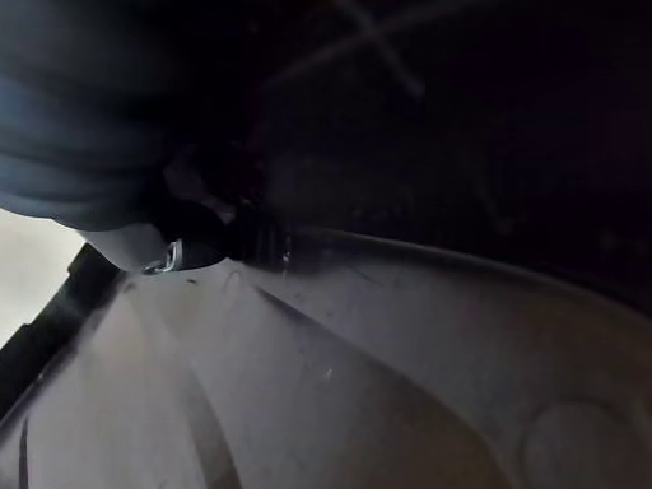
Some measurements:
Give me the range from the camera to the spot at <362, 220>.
4 inches
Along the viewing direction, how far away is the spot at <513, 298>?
3 inches
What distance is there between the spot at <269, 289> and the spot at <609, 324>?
3 inches
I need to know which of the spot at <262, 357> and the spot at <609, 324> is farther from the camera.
the spot at <262, 357>
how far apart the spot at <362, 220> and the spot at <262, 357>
2 inches
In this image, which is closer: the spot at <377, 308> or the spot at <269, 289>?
the spot at <377, 308>
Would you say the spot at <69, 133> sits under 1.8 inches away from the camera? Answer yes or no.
no
